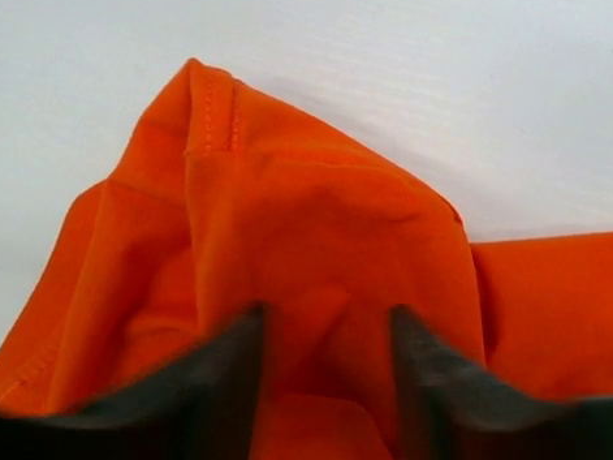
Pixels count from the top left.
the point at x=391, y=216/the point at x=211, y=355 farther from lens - The point at x=391, y=216
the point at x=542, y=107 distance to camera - 18.4 cm
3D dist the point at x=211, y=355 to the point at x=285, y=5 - 16.0 cm
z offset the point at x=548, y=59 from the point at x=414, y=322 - 6.2 cm
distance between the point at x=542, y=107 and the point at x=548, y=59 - 1.9 cm
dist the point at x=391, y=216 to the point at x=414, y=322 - 3.7 cm
